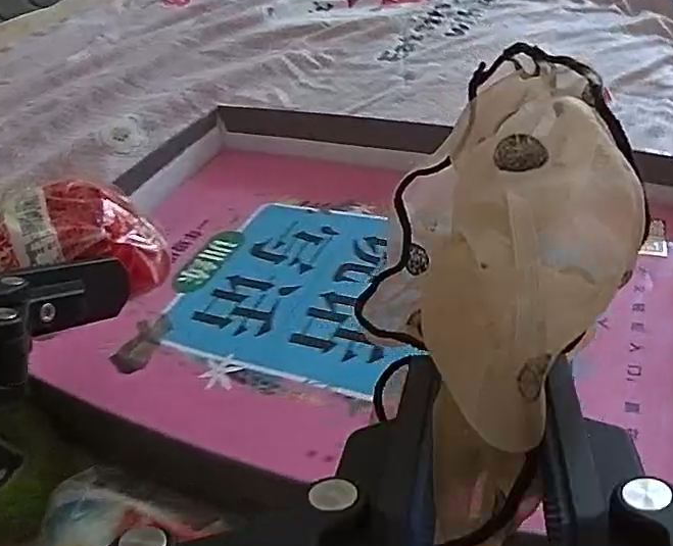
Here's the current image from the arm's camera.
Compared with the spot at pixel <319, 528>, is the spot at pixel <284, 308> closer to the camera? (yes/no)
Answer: No
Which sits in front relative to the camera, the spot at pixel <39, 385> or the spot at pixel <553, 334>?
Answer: The spot at pixel <553, 334>
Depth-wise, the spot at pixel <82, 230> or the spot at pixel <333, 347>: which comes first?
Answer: The spot at pixel <82, 230>
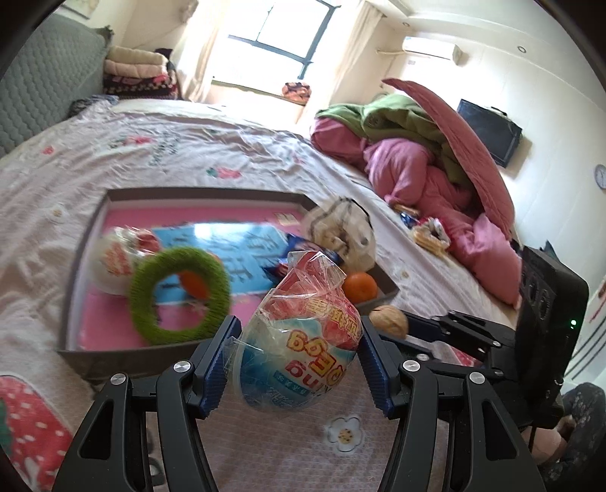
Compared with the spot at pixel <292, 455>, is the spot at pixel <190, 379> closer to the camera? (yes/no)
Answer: Yes
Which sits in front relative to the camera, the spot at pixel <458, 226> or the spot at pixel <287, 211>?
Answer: The spot at pixel <287, 211>
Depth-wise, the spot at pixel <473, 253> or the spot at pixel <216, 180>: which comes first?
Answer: The spot at pixel <216, 180>
